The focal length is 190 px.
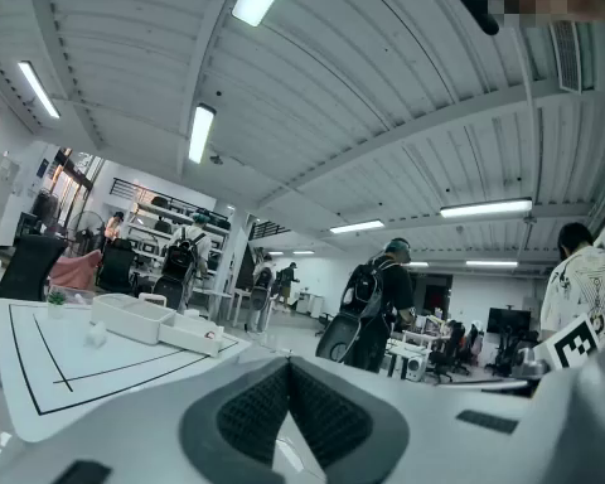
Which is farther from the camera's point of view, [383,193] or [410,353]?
[383,193]

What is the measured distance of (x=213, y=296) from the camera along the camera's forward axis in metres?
3.39

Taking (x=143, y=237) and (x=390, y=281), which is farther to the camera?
(x=143, y=237)

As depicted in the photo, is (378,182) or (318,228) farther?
(318,228)

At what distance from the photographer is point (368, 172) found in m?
2.64

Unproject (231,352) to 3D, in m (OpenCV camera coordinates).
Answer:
(-0.255, 0.398, 0.587)

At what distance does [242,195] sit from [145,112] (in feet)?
8.53

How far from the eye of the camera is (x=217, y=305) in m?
3.43

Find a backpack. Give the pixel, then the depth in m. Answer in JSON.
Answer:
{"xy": [374, 303], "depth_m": 1.321}

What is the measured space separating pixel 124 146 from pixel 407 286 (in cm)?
487.7

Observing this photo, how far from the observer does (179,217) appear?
10.167 ft

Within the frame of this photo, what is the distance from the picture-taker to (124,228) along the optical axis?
8.111 ft

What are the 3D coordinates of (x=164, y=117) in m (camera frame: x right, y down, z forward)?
(-1.806, -1.756, 1.992)

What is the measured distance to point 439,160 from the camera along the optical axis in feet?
6.60

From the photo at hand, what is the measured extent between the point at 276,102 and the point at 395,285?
6.947 feet

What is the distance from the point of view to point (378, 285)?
4.454 feet

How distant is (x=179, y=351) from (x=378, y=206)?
362.2cm

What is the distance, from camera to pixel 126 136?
7.605 feet
